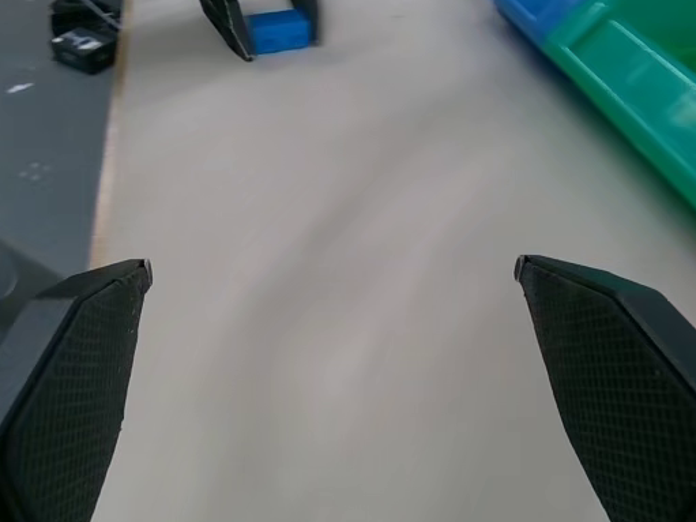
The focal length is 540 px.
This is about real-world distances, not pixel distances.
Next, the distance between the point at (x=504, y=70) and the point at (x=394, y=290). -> 0.161 meters
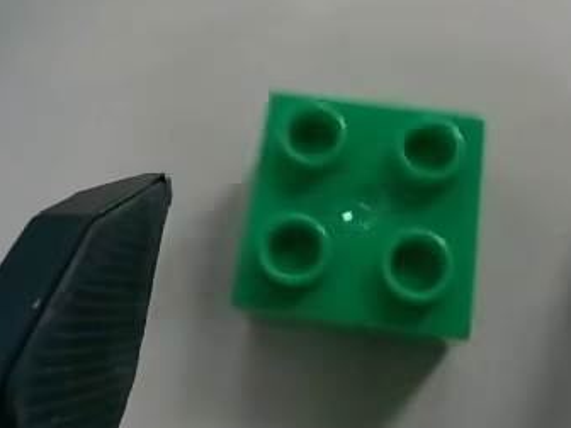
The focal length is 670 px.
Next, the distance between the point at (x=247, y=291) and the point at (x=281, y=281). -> 0.005 meters
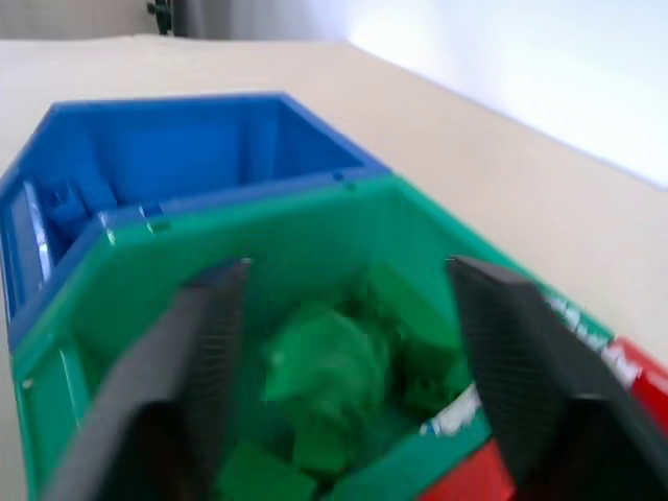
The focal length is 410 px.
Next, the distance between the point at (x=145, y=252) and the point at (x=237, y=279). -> 0.067 meters
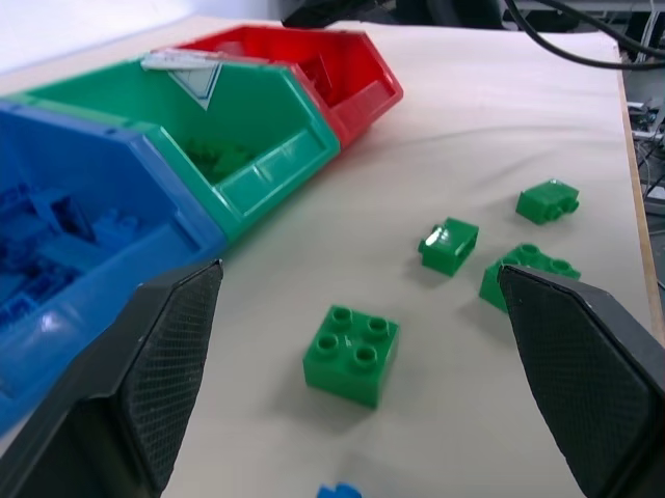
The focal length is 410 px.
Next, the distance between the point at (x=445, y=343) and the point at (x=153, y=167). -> 0.157 meters
